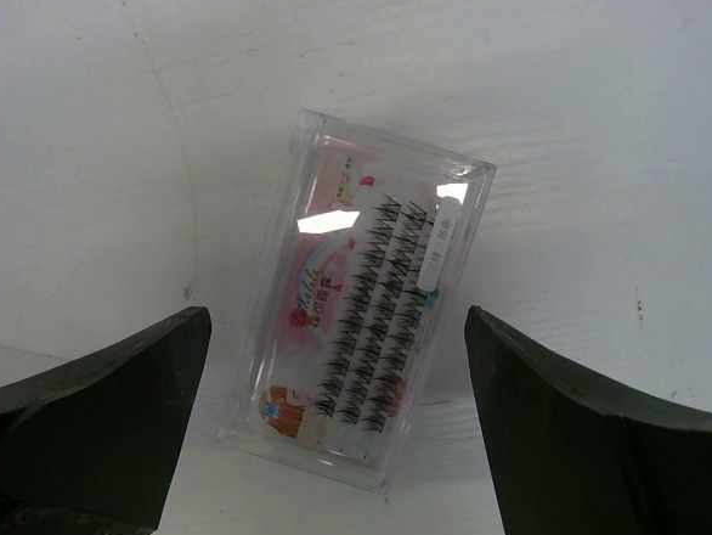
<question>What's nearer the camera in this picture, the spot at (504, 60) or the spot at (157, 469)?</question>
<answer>the spot at (157, 469)</answer>
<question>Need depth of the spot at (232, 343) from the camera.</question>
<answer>17.1 cm</answer>
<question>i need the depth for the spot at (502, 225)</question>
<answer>15.8 cm</answer>
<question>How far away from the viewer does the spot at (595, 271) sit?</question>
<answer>15.8 cm</answer>
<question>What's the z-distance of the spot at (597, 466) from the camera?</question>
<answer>7.0 cm</answer>
